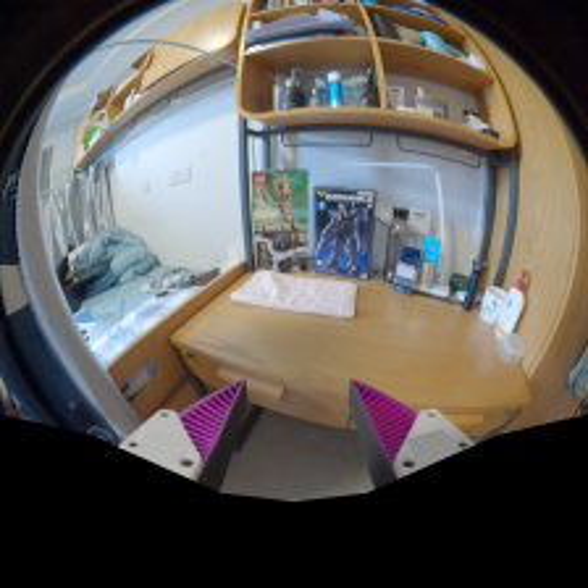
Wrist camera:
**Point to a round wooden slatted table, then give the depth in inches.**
This image doesn't seem to have a round wooden slatted table in it.

**How far off is the pale pink towel from whoever took this picture? Tell me briefly.**
26.1 inches, roughly.

**Give the pixel coordinates of a wooden desk.**
(368, 347)

**Give the pixel coordinates of the bed.**
(119, 290)

**checking depth order, the surface at (389, 334) or the surface at (442, 234) nearer the camera? Answer in a sentence.**
That would be the surface at (389, 334).

**depth check: the surface at (347, 300) beyond the surface at (153, 221)?**
No

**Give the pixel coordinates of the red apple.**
I can't find the red apple in this picture.

